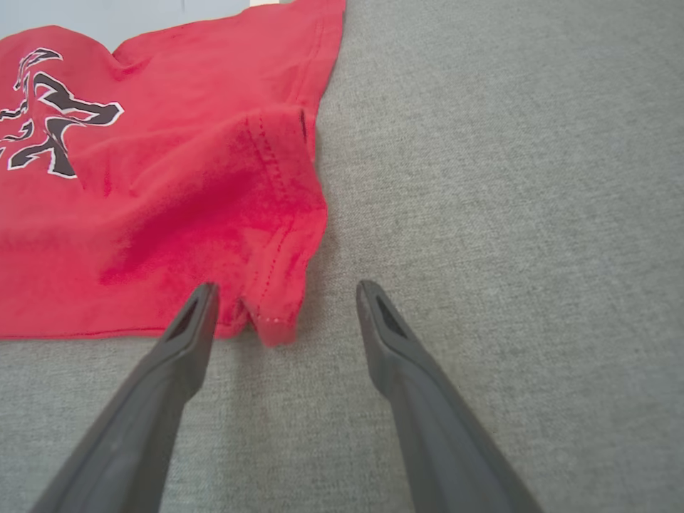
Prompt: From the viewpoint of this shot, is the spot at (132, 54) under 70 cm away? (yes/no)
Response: yes

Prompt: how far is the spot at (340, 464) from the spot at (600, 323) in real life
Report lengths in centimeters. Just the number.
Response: 8.5

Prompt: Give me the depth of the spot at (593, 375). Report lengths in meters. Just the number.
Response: 0.100

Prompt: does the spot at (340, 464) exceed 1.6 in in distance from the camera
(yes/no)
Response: yes

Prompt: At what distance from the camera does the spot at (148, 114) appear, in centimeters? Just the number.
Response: 20.9

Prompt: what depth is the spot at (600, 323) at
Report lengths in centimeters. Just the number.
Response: 10.6

